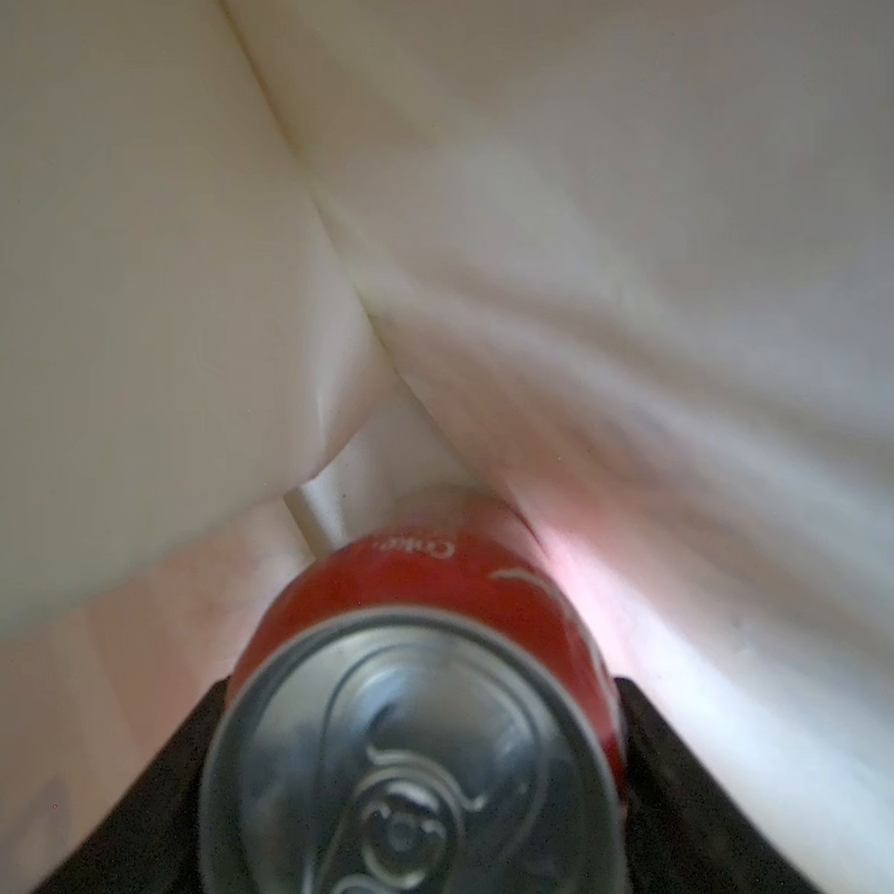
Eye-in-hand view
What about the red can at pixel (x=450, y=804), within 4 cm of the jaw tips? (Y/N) Y.
